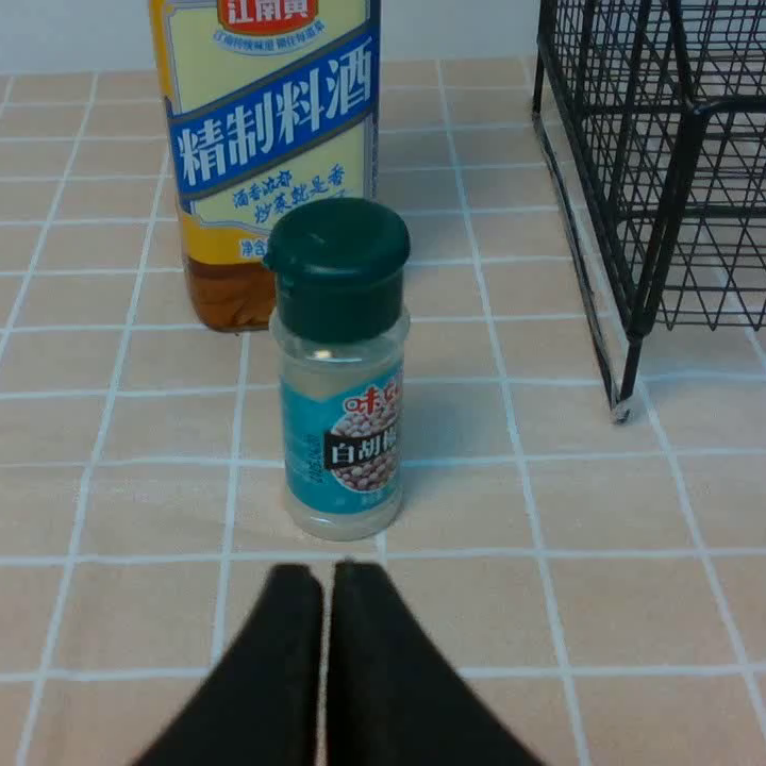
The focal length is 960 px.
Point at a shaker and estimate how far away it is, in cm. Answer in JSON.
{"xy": [344, 371], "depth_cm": 25.3}
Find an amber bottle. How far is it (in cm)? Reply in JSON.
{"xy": [269, 149], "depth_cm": 33.1}
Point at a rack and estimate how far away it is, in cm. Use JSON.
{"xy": [748, 180], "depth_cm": 45.1}
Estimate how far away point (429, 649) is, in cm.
9.3
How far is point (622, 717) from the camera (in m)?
0.256
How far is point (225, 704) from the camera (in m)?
0.083
